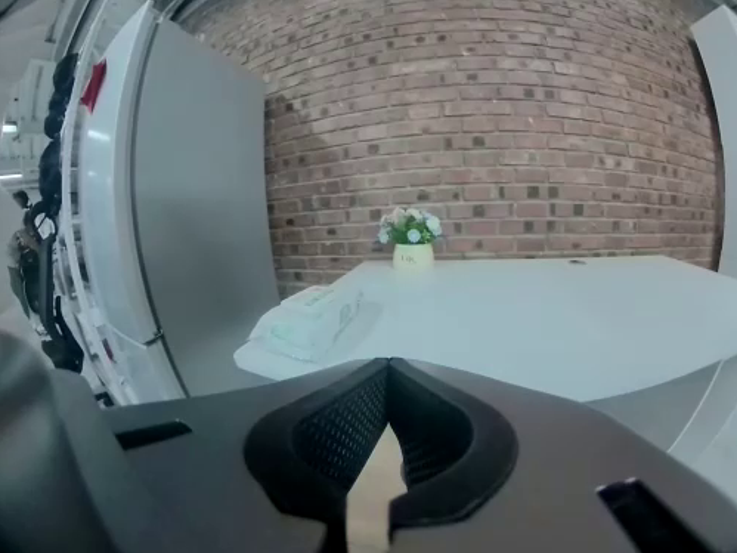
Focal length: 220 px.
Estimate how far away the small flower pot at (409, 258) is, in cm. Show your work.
Physical span ≈ 11.8 cm
Opposite edges: (393, 257), (433, 257)
Span in the image = 433 - 393 = 40 px
Distance = focal length * physical span / span in the image = 220 * 11.8 / 40 = 64.9 cm
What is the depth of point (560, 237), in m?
0.683
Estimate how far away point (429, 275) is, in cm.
59.6
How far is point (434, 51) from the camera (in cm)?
63.9
